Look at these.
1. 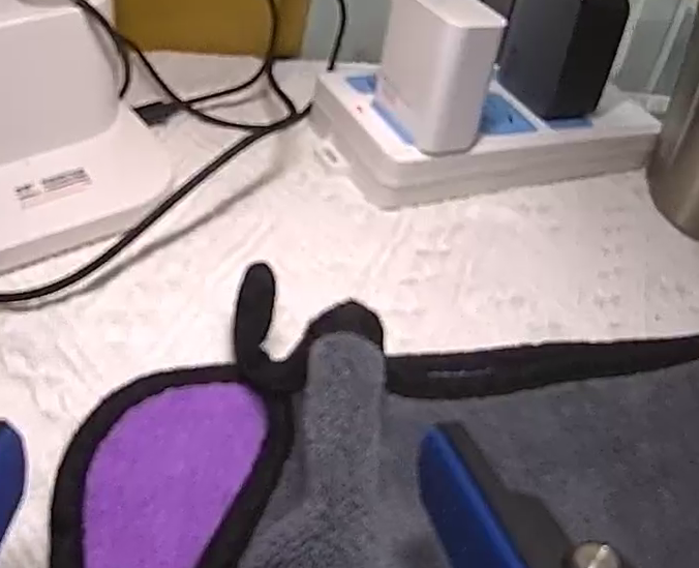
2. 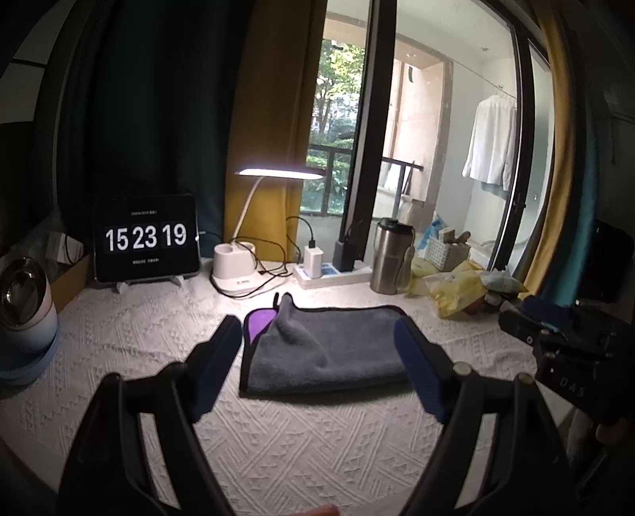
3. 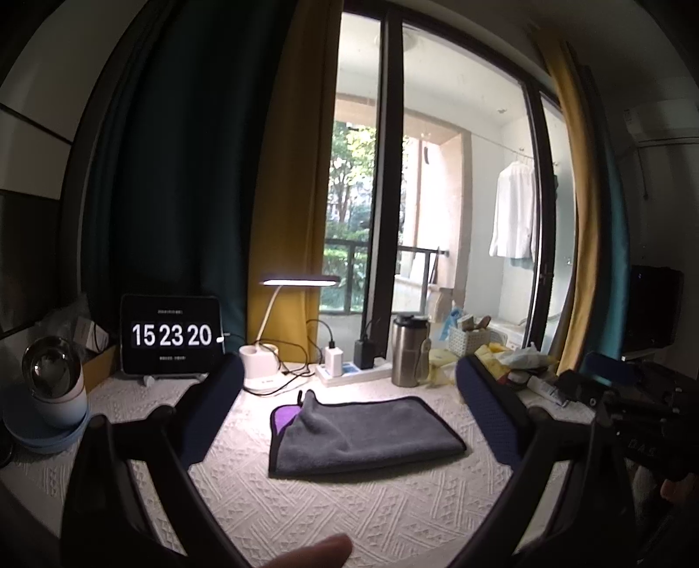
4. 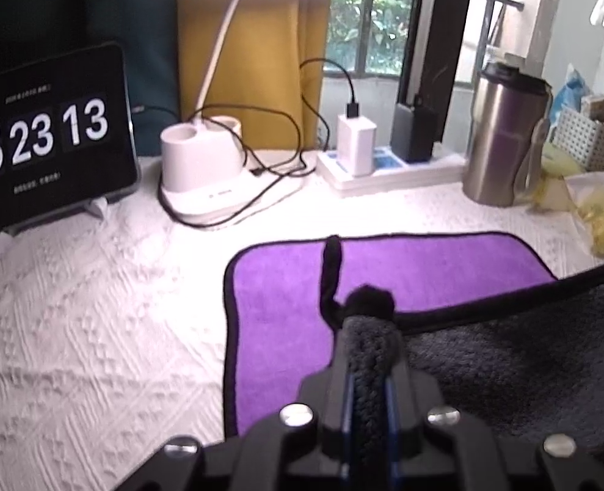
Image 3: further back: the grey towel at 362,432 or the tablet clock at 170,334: tablet clock
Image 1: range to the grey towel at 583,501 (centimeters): 16.7
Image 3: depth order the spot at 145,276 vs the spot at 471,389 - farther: spot at 145,276
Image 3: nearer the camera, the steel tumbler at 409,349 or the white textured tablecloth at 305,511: white textured tablecloth
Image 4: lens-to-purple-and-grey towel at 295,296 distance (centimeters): 28.4
